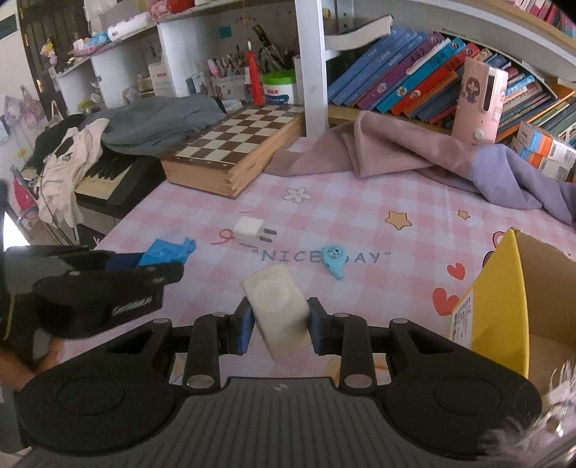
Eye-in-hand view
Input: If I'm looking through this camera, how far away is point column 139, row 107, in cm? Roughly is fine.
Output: 55 centimeters
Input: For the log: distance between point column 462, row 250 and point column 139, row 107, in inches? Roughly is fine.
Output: 29 inches
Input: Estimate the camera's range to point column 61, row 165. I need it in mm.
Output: 485 millimeters
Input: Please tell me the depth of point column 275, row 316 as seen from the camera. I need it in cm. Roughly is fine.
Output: 13 centimeters
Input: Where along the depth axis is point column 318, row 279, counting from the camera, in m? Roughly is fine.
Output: 0.28 meters
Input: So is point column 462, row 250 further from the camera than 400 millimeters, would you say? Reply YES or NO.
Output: NO
